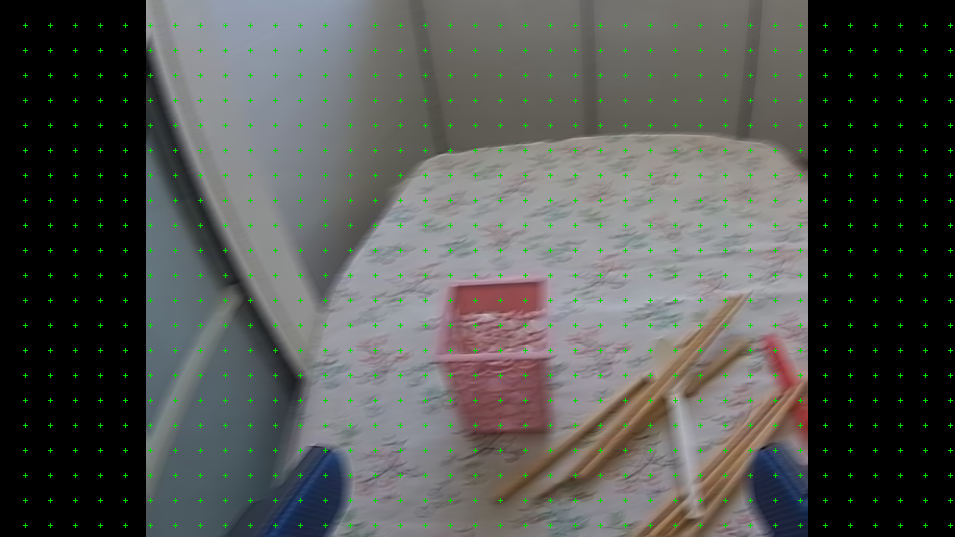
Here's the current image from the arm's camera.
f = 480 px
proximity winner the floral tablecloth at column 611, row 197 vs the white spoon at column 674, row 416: the white spoon
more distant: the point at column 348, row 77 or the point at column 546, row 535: the point at column 348, row 77
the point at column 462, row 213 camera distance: 63.6 centimeters
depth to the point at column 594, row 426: 35.9 centimeters
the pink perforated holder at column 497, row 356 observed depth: 30.5 centimeters
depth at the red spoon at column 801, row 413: 31.7 centimeters
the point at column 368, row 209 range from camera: 88.9 centimeters
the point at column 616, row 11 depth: 98.1 centimeters
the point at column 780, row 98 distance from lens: 100.5 centimeters
